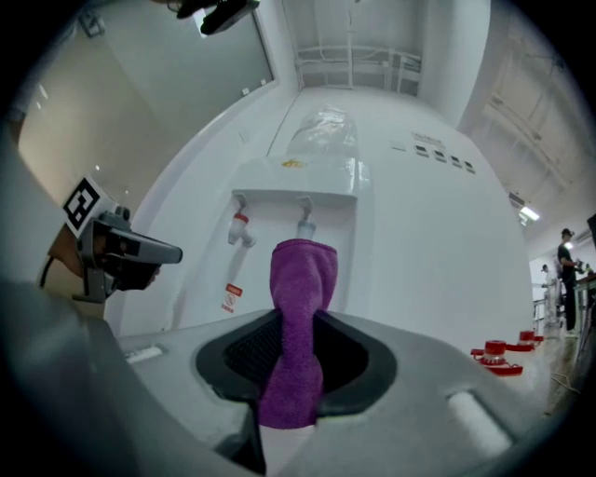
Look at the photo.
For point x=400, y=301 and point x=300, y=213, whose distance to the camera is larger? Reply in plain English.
Point x=400, y=301 is the more distant one.
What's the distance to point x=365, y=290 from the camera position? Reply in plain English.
Point x=365, y=290 sits about 15.9 centimeters away.
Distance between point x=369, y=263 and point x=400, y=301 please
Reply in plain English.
My estimate is 34.4 centimeters.
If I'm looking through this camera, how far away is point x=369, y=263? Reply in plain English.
About 17.0 centimeters from the camera.
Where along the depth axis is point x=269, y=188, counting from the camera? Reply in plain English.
About 24.4 centimeters from the camera.
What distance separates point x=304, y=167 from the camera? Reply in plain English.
It's 25.1 centimeters away.
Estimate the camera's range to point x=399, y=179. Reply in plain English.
54.7 centimeters or so.
